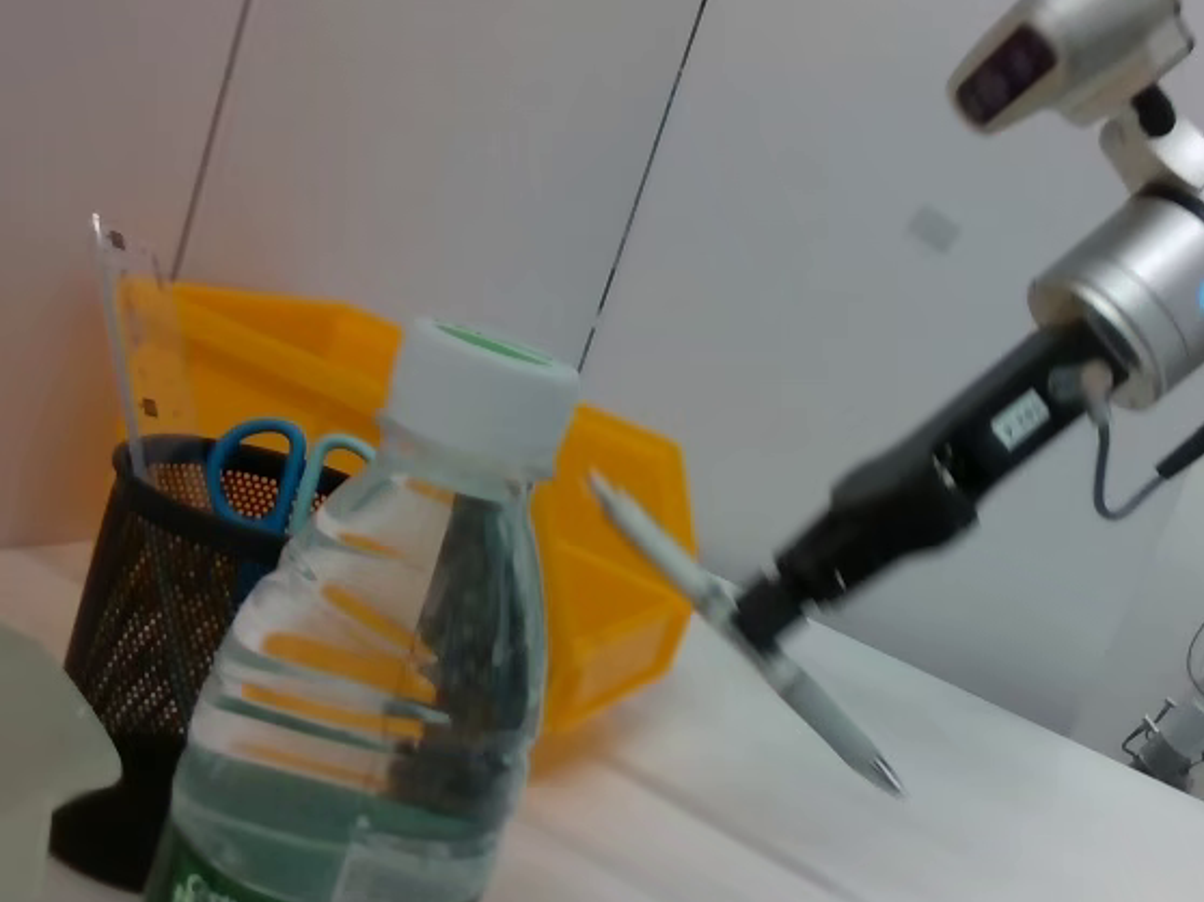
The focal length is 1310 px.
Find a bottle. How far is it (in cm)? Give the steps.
Pixel: (352, 771)
Endpoints: (216, 656), (528, 751)
Span in pixels = √((528 - 216)² + (751 - 656)²) = 326 px
Actual span ≈ 5.6 cm
Depth = focal length · actual span / span in pixels = 1310 · 5.6 / 326 = 22.5 cm
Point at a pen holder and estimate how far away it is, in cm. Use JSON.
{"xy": [169, 564], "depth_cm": 32.9}
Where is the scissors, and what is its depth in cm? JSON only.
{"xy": [290, 501], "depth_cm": 38.0}
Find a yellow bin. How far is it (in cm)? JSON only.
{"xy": [309, 361], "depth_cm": 46.8}
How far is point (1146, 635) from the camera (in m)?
2.421
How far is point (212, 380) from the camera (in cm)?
49.0
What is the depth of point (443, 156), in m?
0.686
